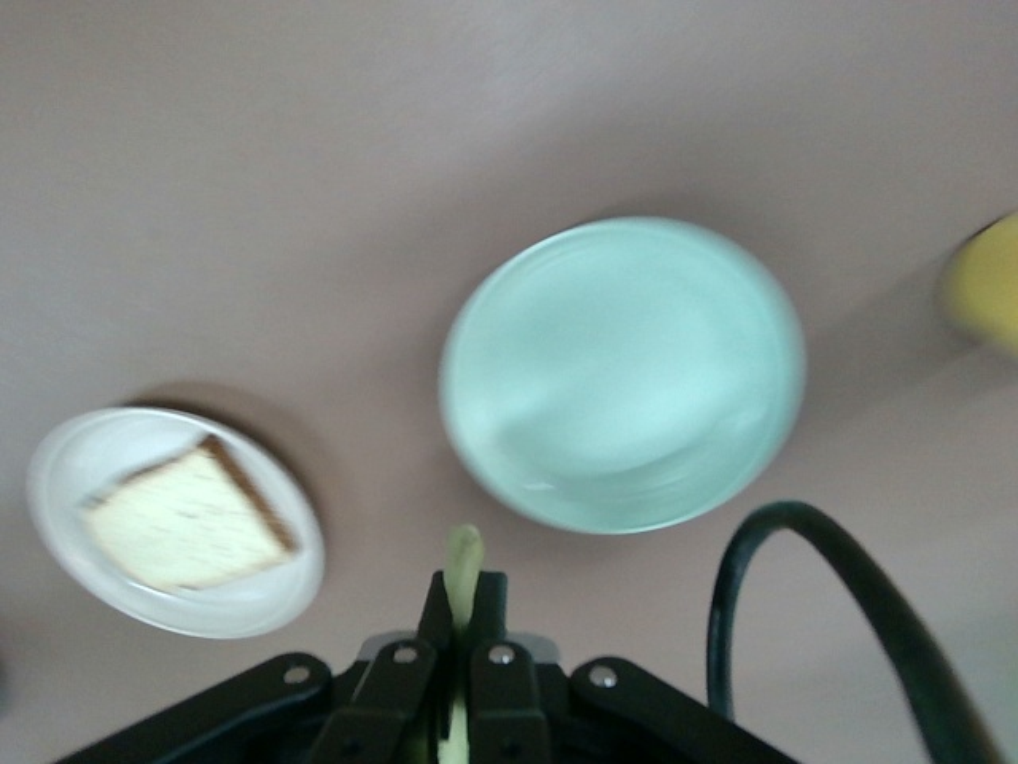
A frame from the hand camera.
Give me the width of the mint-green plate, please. 217 mm
